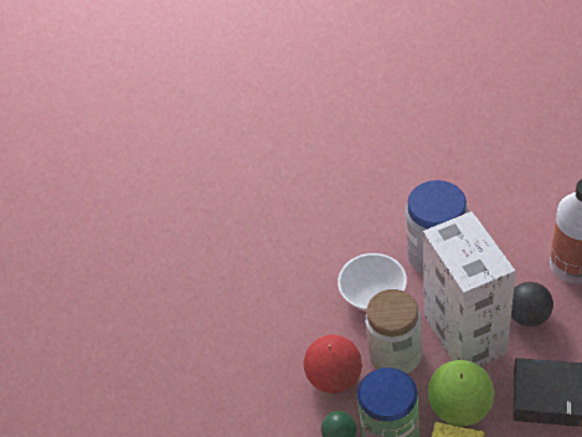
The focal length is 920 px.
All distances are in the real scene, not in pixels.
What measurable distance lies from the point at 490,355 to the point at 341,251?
26.2cm

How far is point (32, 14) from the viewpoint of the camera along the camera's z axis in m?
1.723

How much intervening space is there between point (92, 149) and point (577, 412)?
2.761ft

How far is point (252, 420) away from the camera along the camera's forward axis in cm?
112.8

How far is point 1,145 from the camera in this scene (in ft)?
4.933

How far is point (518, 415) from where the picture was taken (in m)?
1.070

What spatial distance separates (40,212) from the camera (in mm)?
1397

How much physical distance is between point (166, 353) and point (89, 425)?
13.4 centimetres

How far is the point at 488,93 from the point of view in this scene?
1.438 m

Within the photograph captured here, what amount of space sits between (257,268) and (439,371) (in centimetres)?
32.2

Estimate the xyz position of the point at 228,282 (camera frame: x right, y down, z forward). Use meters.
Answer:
(-0.086, 0.088, 1.268)

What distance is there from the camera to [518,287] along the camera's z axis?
114.3cm

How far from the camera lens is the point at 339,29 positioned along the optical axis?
62.32 inches

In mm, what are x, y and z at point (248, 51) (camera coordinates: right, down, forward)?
(-72, -285, 1576)
